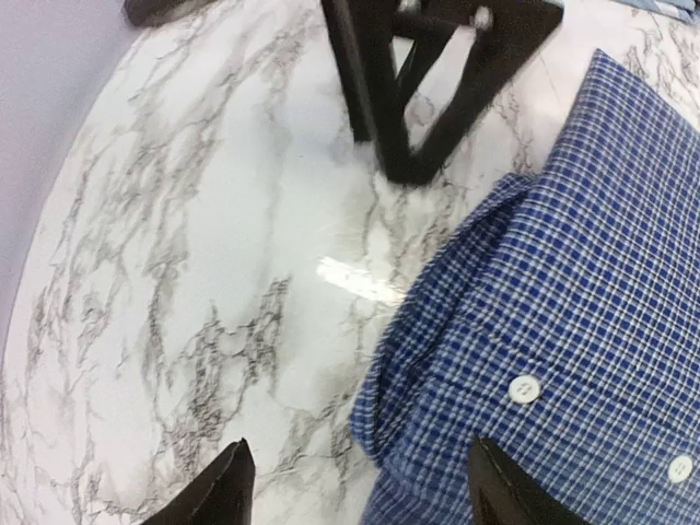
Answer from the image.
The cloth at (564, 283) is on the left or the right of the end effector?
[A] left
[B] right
B
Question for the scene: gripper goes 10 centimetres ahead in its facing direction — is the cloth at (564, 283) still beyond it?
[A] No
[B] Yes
A
